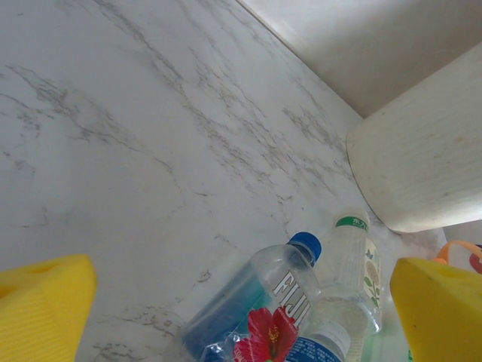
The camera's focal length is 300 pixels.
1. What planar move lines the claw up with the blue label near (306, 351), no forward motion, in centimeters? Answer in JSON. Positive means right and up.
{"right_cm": 4.5, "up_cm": -13.3}
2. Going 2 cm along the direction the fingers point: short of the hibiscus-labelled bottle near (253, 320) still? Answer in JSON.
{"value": true}
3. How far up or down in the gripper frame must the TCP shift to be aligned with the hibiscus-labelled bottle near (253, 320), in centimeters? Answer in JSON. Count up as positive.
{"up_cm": -9.2}
